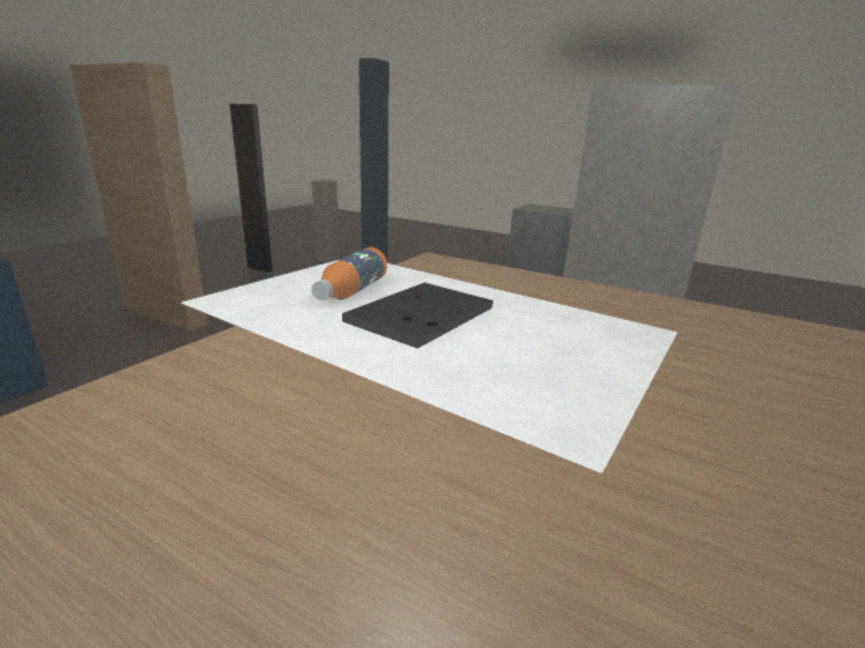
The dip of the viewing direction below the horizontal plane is 23 degrees.
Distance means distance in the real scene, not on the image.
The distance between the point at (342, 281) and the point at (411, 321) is 14.7 centimeters.
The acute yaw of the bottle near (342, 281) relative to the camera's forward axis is 19 degrees.
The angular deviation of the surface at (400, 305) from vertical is 90 degrees.
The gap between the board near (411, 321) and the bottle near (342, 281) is 4.5 centimeters.
